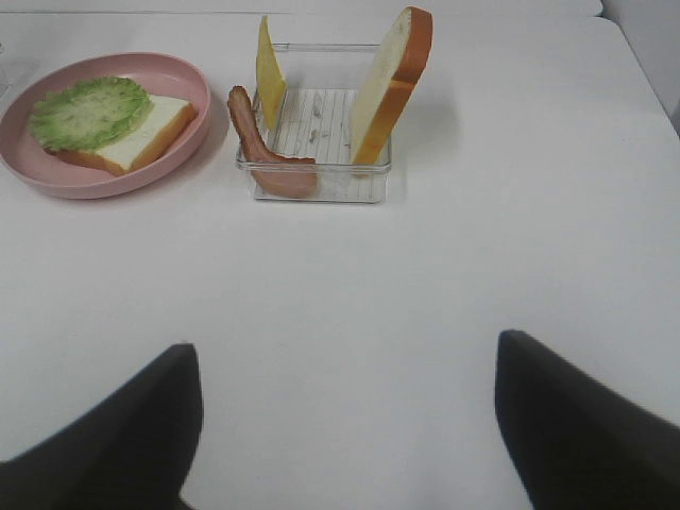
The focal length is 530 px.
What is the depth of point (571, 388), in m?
0.091
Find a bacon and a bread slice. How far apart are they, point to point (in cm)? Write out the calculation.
Bacon: pixel (291, 185), depth ≈ 46.6 cm
Bread slice: pixel (138, 149), depth ≈ 49.5 cm
Offset in the image plane ≈ 14.8 cm
Depth offset = 49.5 - 46.6 = 2.9 cm
Straight-line distance = √(offset in the image plane² + depth offset²) = √(14.8² + 2.9²) = 15.1 cm
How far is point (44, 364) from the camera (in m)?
0.386
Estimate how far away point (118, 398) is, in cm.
9.1
